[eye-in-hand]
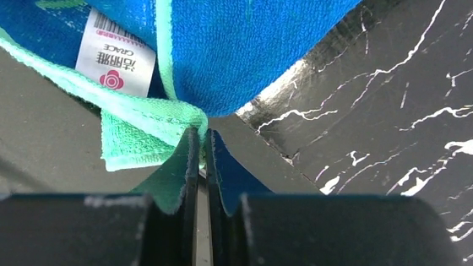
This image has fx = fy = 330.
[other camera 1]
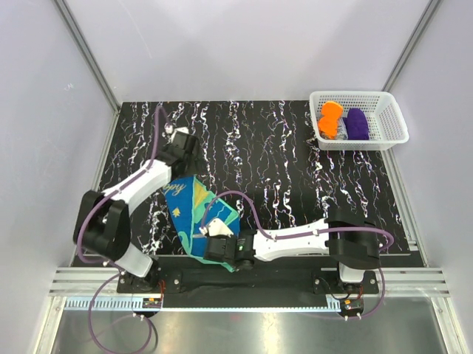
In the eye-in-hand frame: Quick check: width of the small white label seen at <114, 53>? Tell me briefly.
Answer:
Close to 30 mm.
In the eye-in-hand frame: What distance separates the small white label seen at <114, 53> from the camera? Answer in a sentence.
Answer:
I'd estimate 129 mm.
